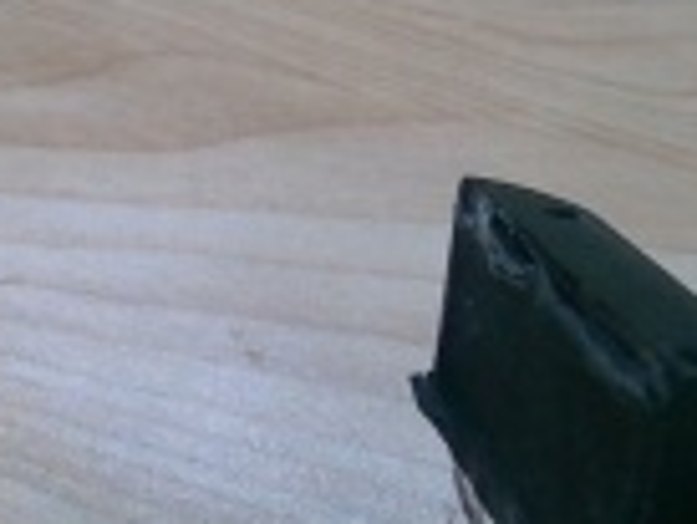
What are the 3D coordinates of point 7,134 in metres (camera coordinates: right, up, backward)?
(-0.060, 0.023, -0.189)

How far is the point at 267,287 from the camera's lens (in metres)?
0.170

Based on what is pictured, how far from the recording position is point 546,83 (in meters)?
0.195

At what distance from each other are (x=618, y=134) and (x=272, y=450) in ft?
0.254

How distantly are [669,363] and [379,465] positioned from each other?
8.1 centimetres

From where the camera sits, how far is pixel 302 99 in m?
0.193

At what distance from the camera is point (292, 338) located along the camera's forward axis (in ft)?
0.542

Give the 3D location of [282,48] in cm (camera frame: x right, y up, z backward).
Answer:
(-1.2, 3.9, -20.1)

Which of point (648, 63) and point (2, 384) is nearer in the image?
point (2, 384)

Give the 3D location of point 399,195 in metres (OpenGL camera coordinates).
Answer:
(0.007, 0.011, -0.180)

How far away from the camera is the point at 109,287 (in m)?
0.170

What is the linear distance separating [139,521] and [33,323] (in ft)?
0.123

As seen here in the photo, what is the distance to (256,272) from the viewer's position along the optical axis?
0.172m

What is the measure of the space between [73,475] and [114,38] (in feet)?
0.292

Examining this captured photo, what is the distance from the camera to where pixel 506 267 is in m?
0.096

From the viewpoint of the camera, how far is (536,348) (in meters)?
0.091

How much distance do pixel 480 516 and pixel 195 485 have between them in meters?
0.037

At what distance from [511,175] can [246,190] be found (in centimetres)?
4.1

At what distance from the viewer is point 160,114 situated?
0.191 metres
